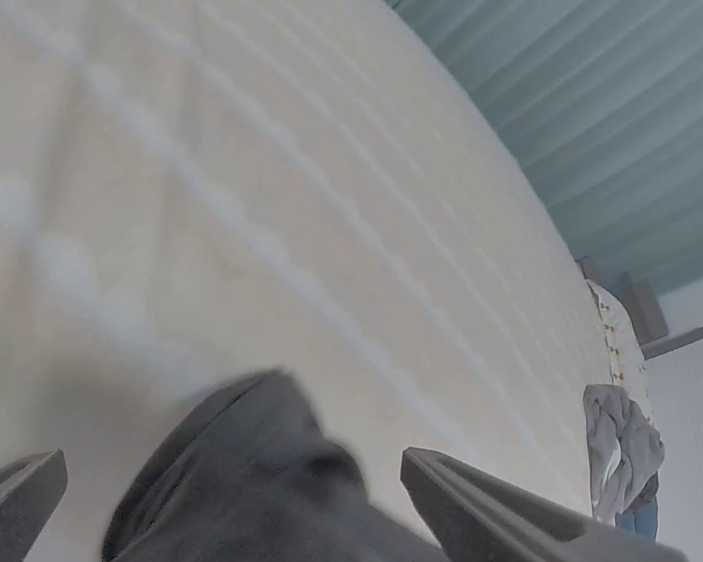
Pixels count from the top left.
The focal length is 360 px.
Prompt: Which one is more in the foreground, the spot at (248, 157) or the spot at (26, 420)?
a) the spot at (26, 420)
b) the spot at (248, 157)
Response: a

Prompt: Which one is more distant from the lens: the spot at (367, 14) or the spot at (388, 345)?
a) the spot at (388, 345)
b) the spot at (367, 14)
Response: b

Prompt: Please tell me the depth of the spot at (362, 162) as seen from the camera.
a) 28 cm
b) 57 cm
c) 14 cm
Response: a

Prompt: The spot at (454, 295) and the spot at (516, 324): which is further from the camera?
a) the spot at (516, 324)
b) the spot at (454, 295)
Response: a

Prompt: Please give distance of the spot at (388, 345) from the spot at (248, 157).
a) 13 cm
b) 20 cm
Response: a

